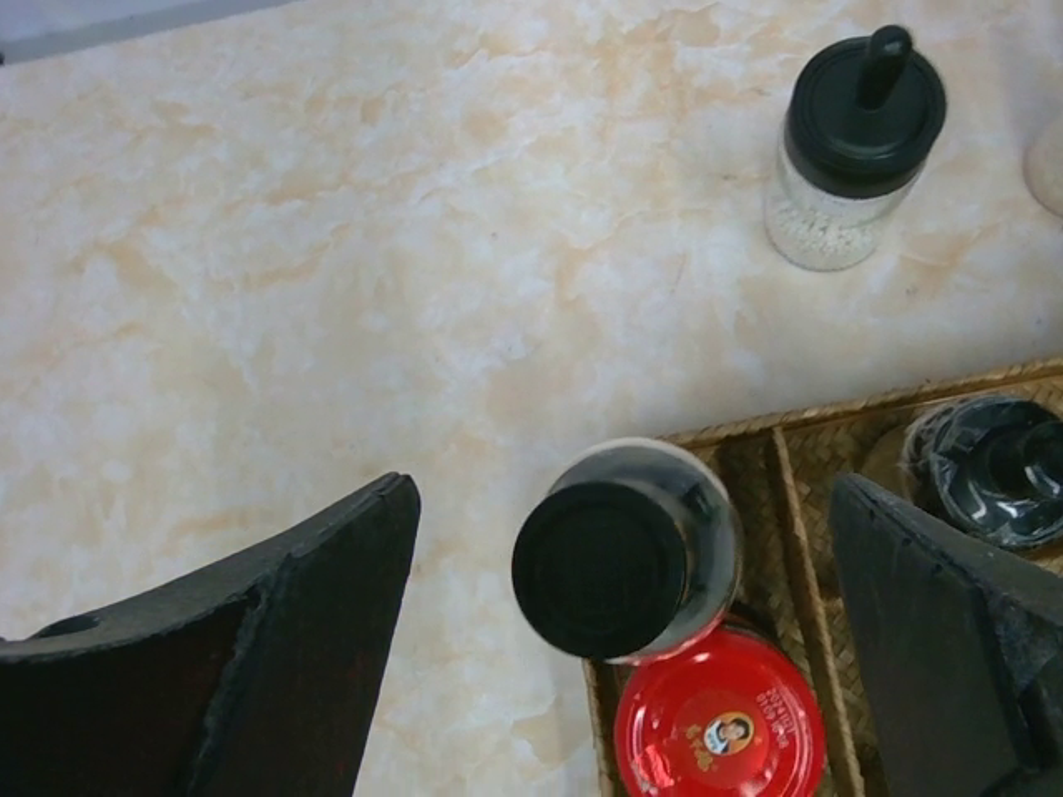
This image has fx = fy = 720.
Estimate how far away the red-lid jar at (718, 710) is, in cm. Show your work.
Physical size ~ 6.3 cm
Endpoints: (618, 710), (819, 710)
Size in pixels = 819 - 618 = 201 px
Distance = focal length * physical size / size in pixels = 720 * 6.3 / 201 = 22.6 cm
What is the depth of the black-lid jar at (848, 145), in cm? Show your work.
Physical size ~ 5.9 cm
Endpoints: (785, 115), (916, 178)
Size in pixels = sqrt((916 - 785)**2 + (178 - 115)**2) = 145 px
Distance = focal length * physical size / size in pixels = 720 * 5.9 / 145 = 29.3 cm
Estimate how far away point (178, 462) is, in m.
0.411
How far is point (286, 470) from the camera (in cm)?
40.3
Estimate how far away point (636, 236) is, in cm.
40.5
